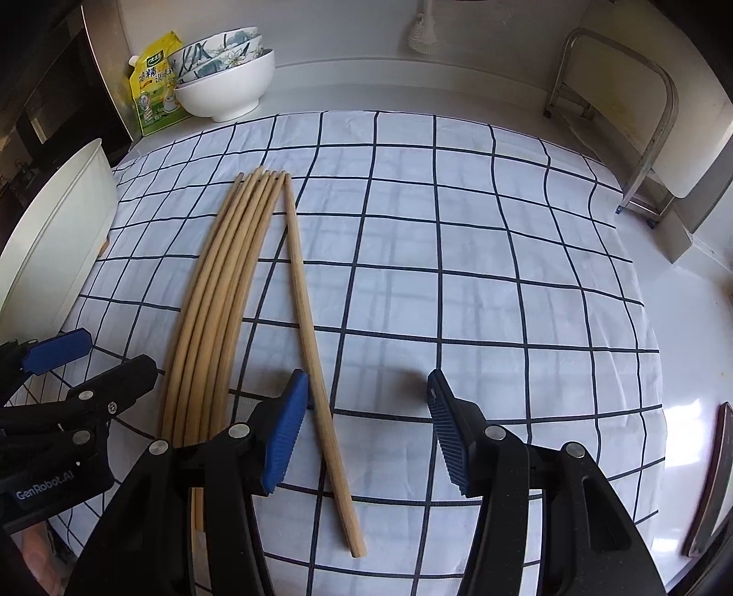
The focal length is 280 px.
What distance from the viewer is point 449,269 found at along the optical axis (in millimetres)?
149

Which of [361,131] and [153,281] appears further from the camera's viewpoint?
[361,131]

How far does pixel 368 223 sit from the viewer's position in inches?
6.54

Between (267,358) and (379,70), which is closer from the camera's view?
(267,358)

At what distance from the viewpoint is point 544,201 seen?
0.581 feet

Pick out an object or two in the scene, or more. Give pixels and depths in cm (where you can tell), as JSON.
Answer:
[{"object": "metal-framed rack", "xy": [655, 140]}, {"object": "dark strip", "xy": [710, 482]}, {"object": "single chopstick", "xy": [316, 367], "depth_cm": 12.7}]

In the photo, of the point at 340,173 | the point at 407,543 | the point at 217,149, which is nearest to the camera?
the point at 407,543

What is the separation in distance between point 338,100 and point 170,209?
230 mm

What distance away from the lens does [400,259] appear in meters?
0.15

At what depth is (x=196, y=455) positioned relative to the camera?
6.6cm

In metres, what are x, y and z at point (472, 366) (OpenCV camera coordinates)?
(0.050, 0.026, 0.126)

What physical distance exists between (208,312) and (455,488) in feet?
0.49

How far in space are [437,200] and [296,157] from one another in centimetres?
11.9

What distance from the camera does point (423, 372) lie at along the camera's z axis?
12.6cm

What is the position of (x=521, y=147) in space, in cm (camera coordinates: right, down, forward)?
(12.0, -12.9, 16.8)

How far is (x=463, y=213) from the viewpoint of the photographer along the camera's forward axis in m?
0.17

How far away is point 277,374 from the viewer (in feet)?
0.41

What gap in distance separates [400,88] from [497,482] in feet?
1.34
